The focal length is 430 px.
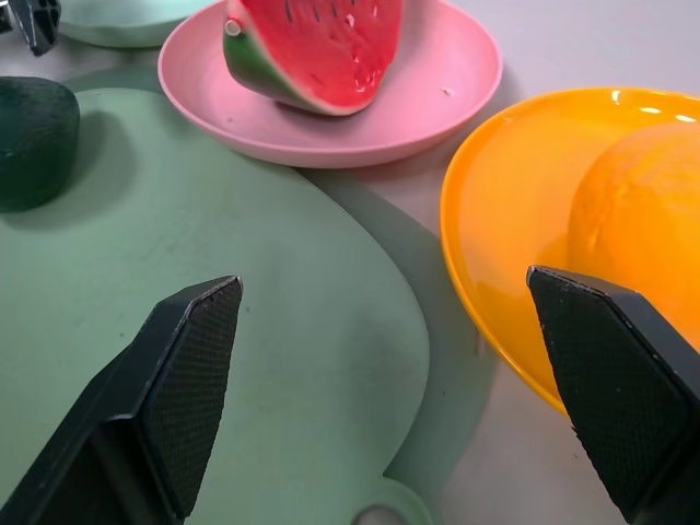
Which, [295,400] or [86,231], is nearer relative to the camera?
[295,400]

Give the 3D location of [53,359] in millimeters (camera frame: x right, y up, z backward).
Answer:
(-117, -39, -171)

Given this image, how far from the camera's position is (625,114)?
9.02 inches

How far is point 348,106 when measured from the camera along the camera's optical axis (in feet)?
0.70

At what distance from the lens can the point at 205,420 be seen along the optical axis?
76 mm

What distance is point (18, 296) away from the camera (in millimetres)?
187

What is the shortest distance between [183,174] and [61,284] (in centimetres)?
7.8

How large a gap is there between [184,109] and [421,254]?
0.13 meters

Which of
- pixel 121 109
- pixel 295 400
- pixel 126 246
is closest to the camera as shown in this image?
pixel 295 400

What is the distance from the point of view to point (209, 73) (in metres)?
0.26

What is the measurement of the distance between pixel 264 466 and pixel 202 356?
3.49 inches

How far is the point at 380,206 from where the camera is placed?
21.1cm

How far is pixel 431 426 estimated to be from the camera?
15.3 centimetres

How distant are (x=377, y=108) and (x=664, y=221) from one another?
162 mm

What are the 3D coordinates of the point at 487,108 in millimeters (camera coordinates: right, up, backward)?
(84, 90, -252)

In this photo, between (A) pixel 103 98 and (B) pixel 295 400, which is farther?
(A) pixel 103 98

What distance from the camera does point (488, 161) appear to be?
0.21 meters

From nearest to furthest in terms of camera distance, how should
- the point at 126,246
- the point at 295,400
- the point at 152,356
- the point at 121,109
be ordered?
the point at 152,356 < the point at 295,400 < the point at 126,246 < the point at 121,109

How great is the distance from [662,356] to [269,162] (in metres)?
0.20

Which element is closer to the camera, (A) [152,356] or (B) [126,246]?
(A) [152,356]

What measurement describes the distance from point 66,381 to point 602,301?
0.18m

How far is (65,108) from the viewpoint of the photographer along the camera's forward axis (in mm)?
211

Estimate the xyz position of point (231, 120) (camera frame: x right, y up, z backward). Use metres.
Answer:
(-0.064, 0.079, -0.241)
